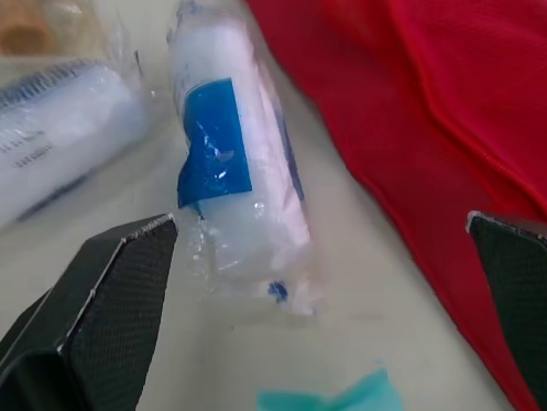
larger camera distance the point at [221, 262] or the point at [504, 26]: The point at [504, 26]
camera range to the point at [391, 269]: 15.4cm
camera-to-point at [203, 49] distance: 14.4cm
less depth (the point at [56, 12] vs the point at [507, 33]): The point at [56, 12]
the point at [346, 35] observed depth: 18.5cm
